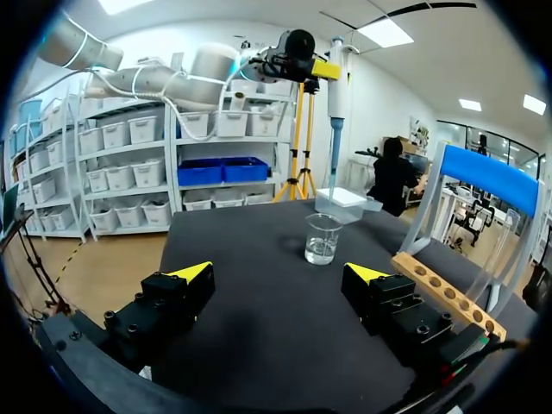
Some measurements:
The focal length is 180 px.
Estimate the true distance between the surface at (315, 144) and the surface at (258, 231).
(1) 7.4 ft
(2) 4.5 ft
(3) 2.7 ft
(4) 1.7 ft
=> 1
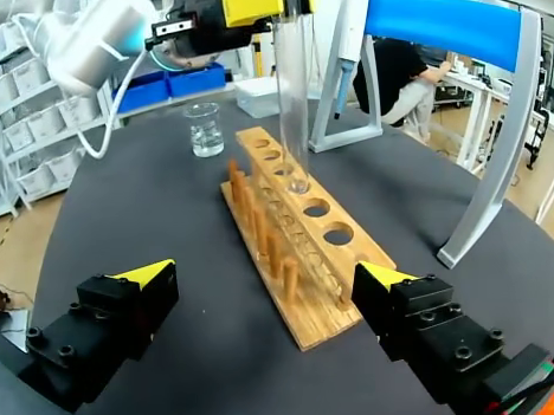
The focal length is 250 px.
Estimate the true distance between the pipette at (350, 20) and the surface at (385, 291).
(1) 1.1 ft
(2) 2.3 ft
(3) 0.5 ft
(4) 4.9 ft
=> 1
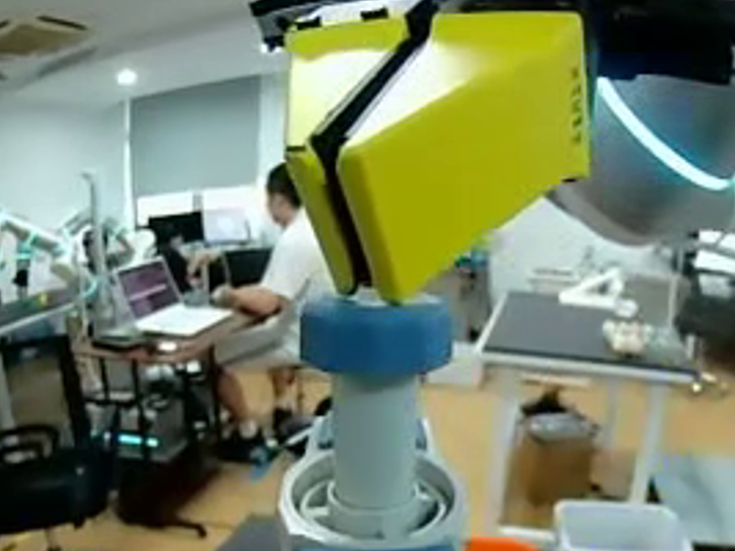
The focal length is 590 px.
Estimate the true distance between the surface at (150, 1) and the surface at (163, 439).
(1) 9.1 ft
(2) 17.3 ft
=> 1
